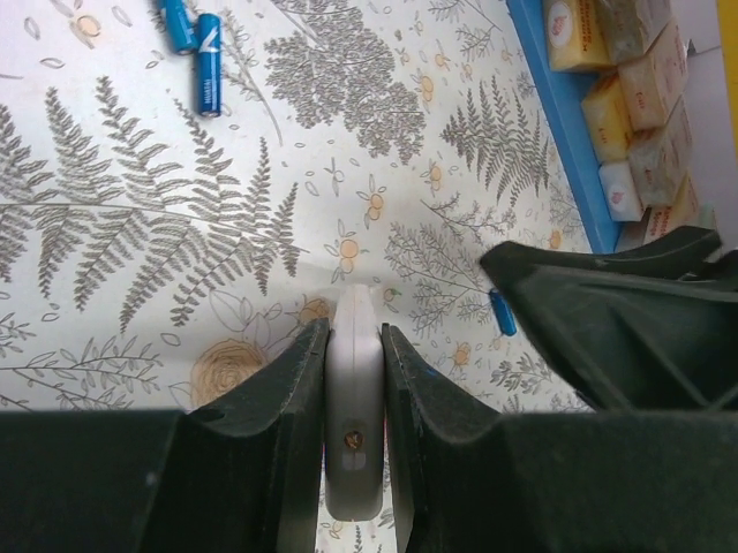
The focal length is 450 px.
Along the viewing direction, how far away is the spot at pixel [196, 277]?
204 millimetres
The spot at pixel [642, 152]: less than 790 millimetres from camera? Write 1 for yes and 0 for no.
1
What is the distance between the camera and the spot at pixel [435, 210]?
313 millimetres
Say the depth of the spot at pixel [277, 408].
80 millimetres
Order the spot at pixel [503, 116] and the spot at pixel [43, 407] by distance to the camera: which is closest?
The spot at pixel [43, 407]
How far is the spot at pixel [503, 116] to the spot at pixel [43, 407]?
357 millimetres
